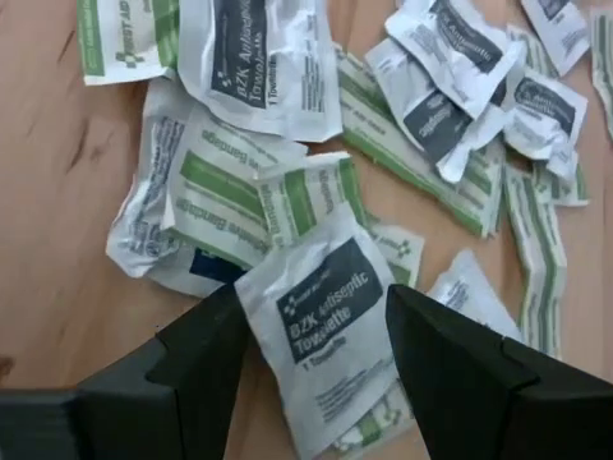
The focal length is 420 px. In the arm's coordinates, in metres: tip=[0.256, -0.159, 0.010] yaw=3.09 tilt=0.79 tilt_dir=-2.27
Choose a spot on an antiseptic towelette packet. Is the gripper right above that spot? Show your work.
Antiseptic towelette packet: at (322, 325)
Going straight down, the gripper lands at: (314, 306)
Offset right in the picture ~ 0.003 m
Offset up in the picture ~ -0.005 m
Picture right, in the arm's axes = (cos(yaw), sin(yaw)) = (cos(3.09), sin(3.09)) = (-0.999, 0.052)
Picture up, in the arm's axes = (-sin(yaw), cos(yaw)) = (-0.052, -0.999)
Move = offset right * picture right + offset up * picture up = 0.003 * (-0.999, 0.052) + (-0.005) * (-0.052, -0.999) = (-0.003, 0.005) m
Goal = tip + move = (0.256, -0.159) + (-0.003, 0.005) = (0.253, -0.154) m
Distance to move = sqrt((-0.003)**2 + 0.005**2) = 0.006 m
Lined up (within 0.02 m)? 0.006 < 0.02, so yes
